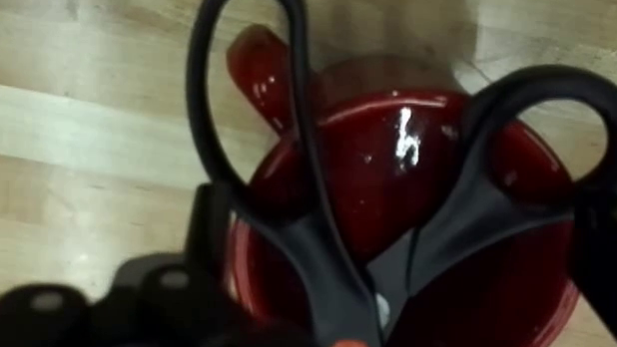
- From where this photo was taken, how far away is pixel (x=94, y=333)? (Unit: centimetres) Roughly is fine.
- 11 cm
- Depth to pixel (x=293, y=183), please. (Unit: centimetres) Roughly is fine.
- 18 cm
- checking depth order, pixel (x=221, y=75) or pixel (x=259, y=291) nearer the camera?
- pixel (x=259, y=291)
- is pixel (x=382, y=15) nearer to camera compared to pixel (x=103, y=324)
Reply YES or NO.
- NO
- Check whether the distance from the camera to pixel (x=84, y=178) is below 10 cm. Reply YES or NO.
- NO
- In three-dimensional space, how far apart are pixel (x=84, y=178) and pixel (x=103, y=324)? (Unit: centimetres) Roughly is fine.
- 17 cm
